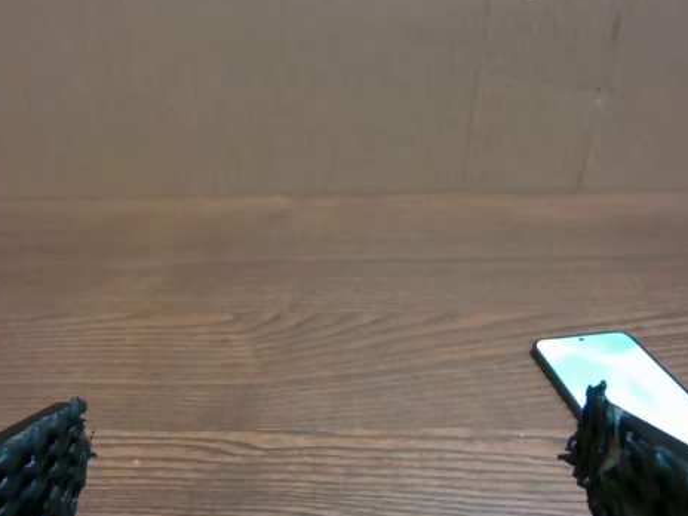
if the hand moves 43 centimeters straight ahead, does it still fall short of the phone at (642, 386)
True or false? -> False
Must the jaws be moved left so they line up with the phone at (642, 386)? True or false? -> False
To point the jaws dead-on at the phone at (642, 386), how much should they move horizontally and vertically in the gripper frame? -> Right: 21.3 centimeters; down: 13.8 centimeters
